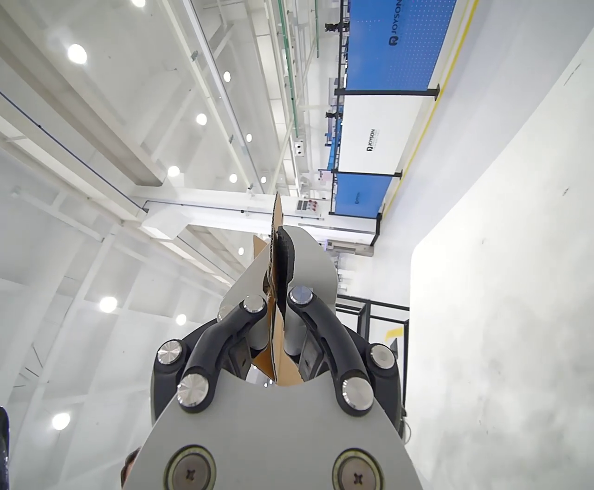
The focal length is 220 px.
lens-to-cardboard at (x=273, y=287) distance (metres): 0.11
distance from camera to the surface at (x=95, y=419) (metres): 2.76
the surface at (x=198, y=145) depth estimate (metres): 4.34
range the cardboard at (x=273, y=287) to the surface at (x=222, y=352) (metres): 0.04
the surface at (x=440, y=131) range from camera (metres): 2.25
